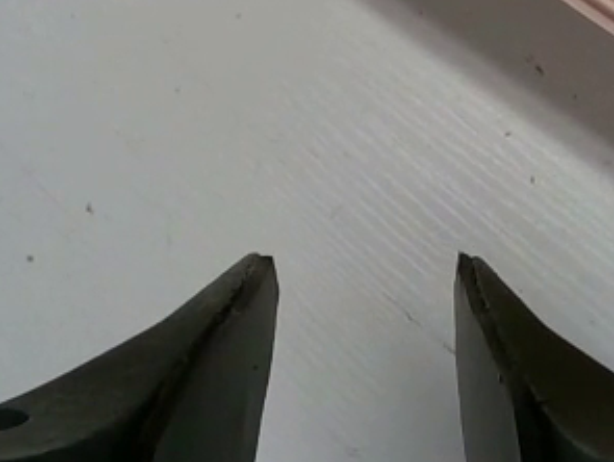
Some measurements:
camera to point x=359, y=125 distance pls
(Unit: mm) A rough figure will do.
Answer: 279 mm
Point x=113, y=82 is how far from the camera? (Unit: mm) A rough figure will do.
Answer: 316 mm
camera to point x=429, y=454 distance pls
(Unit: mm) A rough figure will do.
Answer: 277 mm
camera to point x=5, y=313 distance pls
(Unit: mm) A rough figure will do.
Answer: 344 mm
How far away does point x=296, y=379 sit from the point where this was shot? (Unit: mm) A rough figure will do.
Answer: 294 mm
